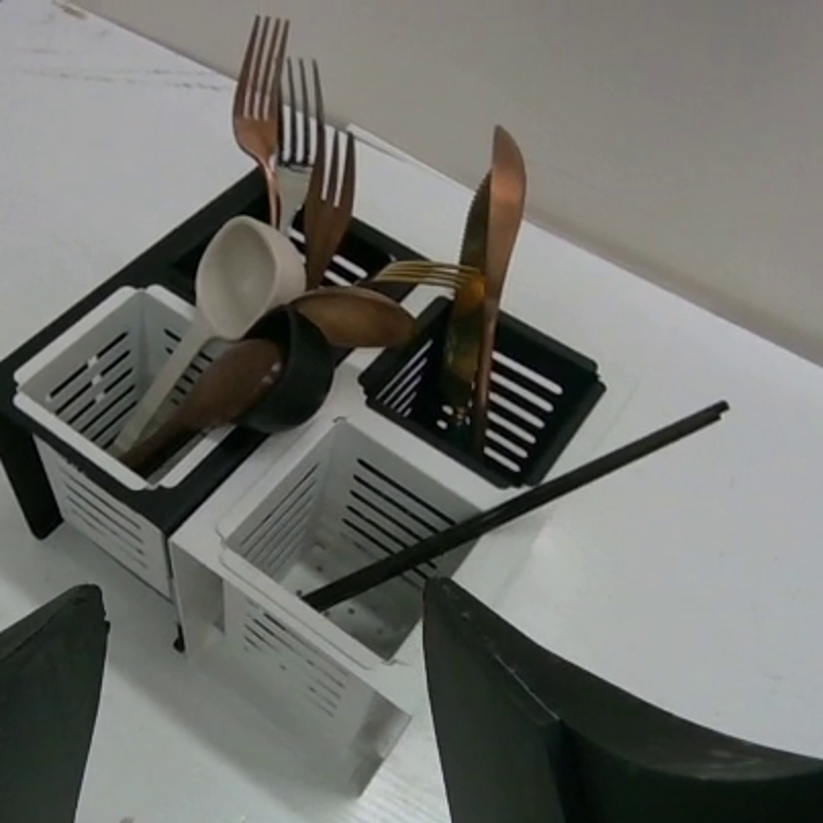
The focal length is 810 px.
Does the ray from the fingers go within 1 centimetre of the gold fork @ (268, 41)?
Nope
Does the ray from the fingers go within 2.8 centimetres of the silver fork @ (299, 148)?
Nope
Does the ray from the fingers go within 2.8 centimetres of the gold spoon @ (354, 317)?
Nope
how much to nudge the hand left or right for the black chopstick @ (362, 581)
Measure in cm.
3.5 centimetres right
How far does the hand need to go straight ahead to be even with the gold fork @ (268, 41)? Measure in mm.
333 millimetres
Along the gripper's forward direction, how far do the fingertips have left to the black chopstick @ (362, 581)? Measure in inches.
4.2 inches
